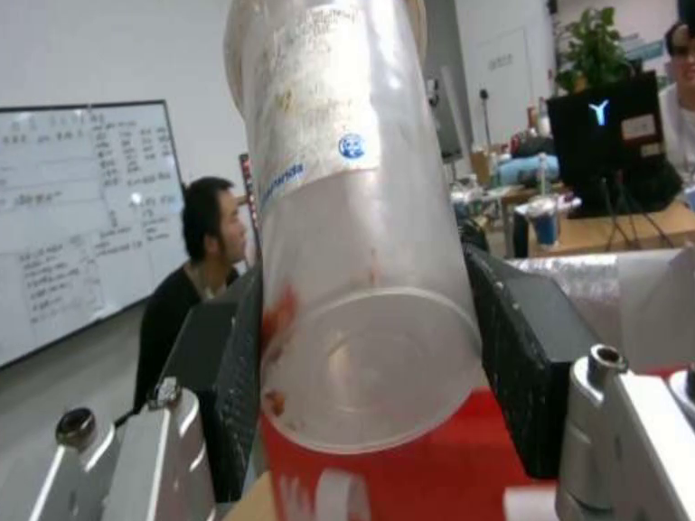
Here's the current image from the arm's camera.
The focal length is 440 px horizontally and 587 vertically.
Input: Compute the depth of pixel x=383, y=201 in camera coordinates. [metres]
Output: Pixel x=383, y=201 sits about 0.100 m away.
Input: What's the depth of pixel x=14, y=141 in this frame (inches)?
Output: 76.6 in from the camera.
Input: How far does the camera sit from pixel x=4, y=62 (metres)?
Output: Maybe 2.014 m.
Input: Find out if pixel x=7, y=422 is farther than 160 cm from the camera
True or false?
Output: True.
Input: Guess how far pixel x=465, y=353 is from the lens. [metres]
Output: Looks like 0.104 m.
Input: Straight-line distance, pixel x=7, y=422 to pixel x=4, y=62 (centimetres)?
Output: About 129.4 cm apart.
